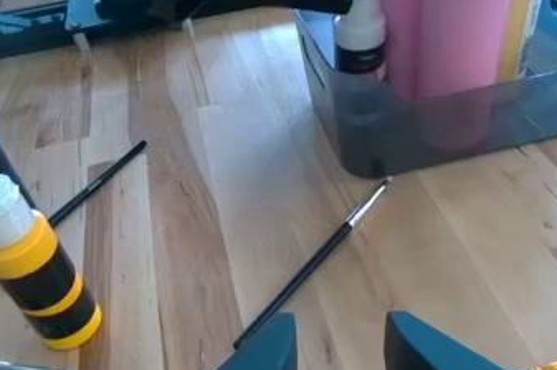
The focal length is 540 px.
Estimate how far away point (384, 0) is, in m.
0.334
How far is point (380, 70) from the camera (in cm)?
35.7
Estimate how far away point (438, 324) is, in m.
0.277
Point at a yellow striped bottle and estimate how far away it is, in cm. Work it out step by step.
Location: (20, 253)
Endpoints: (0, 282), (56, 238)
Span in pixels = sqrt((56 - 0)^2 + (282 - 238)^2) = 71 px
Actual span: about 3.2 cm
Distance = focal length * actual span / span in pixels = 540 * 3.2 / 71 = 24.3 cm
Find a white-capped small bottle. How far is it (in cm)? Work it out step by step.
Location: (362, 23)
Endpoints: (334, 22), (384, 24)
Span in pixels = sqrt((384 - 334)^2 + (24 - 22)^2) = 50 px
Actual span: about 3.1 cm
Distance = focal length * actual span / span in pixels = 540 * 3.1 / 50 = 33.5 cm
